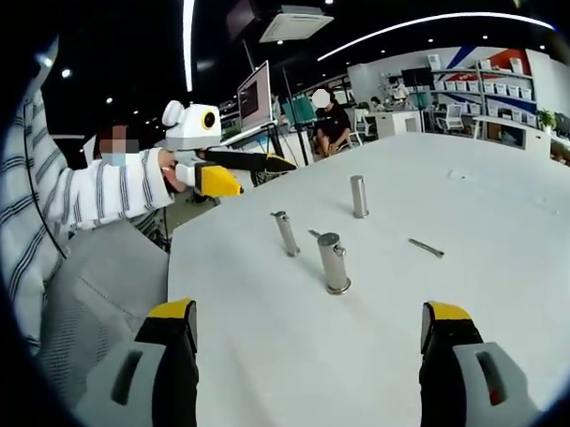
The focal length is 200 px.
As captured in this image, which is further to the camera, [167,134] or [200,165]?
[167,134]

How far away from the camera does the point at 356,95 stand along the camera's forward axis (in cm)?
494.2

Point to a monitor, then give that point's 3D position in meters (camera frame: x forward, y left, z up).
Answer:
[254, 95], at (0.700, 0.131, 0.477)

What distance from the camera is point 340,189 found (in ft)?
1.350

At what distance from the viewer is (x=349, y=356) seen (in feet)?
0.399

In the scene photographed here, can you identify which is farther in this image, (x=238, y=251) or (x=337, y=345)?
(x=238, y=251)

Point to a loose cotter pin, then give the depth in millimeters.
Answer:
(426, 247), 189 millimeters

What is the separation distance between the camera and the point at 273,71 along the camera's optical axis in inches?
63.96

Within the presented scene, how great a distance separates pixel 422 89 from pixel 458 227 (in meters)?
4.864

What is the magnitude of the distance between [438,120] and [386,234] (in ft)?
15.450

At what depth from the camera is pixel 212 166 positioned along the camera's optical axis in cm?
17.3

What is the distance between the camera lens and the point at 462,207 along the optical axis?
222mm

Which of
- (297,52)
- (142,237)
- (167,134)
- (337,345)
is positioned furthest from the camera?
(297,52)

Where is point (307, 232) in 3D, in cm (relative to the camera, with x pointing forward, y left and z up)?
(30.3, -3.5, -3.0)

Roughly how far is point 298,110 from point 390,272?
185.8 cm

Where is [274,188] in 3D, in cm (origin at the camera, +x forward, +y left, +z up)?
(54.3, 3.0, 6.8)

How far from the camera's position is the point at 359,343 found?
12.9cm

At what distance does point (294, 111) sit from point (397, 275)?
1850 mm

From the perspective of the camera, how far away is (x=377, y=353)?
0.375ft
